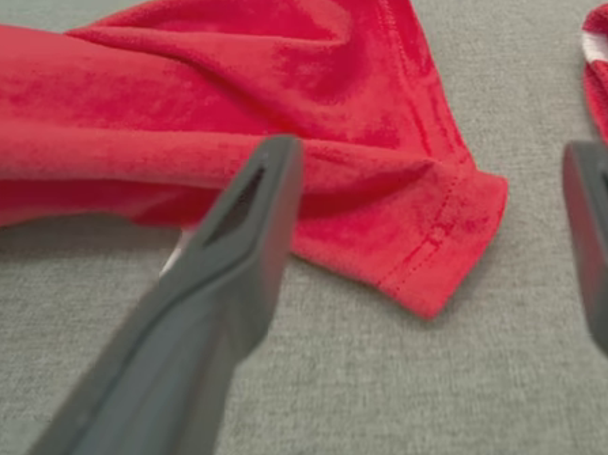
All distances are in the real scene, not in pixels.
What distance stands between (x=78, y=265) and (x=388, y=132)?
0.344ft

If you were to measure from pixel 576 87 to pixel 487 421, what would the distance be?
0.147m

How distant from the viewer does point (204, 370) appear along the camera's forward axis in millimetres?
77

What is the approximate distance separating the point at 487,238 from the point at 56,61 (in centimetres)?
14.2

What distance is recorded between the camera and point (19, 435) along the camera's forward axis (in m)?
0.186

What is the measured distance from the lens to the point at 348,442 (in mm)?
170

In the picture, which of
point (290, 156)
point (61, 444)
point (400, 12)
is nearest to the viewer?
point (61, 444)

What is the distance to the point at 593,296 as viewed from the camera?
8.5 cm

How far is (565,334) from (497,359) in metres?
0.020

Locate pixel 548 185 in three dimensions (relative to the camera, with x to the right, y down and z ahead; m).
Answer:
(0.082, -0.013, 0.215)

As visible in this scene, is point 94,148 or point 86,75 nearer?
point 94,148

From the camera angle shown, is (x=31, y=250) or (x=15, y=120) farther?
(x=31, y=250)

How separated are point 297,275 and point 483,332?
0.186 ft

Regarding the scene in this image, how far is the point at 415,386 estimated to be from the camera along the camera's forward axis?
0.176m

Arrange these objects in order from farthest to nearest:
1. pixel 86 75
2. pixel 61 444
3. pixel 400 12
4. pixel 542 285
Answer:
pixel 400 12
pixel 86 75
pixel 542 285
pixel 61 444

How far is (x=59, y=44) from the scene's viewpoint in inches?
8.78

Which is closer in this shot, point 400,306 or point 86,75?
point 400,306

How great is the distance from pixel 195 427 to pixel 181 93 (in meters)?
0.161

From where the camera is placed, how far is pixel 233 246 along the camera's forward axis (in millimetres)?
88

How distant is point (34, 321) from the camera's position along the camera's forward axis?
0.209 meters

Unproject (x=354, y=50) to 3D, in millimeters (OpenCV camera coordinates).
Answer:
(18, -64, 239)

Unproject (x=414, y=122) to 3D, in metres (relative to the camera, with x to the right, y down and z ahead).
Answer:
(0.039, -0.037, 0.236)

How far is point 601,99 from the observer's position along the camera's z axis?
229mm
